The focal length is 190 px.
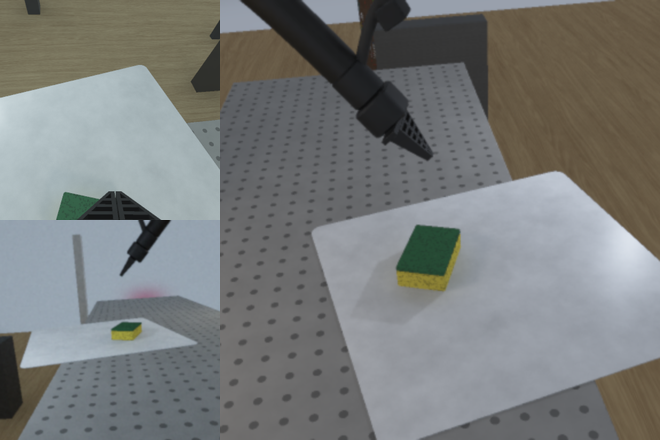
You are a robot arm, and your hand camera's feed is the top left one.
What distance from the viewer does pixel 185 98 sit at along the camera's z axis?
170.2 centimetres

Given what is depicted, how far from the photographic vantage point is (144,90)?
0.448 metres

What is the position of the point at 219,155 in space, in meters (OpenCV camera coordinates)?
(0.218, 0.091, 0.376)

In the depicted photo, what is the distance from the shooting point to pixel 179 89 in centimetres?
175.3

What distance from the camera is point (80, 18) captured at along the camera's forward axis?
2.199m

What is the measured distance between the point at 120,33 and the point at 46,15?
856 millimetres

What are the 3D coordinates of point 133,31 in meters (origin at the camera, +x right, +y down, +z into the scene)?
(0.260, -0.877, 2.184)

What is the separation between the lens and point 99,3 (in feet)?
7.958

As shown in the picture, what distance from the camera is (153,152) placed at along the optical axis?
0.360 m

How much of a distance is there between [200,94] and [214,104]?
148 mm

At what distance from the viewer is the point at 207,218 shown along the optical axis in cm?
30.4

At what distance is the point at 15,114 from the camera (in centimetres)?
36.9

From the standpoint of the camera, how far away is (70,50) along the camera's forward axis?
1876 mm

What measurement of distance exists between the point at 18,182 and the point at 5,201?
32mm

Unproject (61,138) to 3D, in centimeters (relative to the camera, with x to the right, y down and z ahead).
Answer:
(-9.3, 5.5, 35.2)
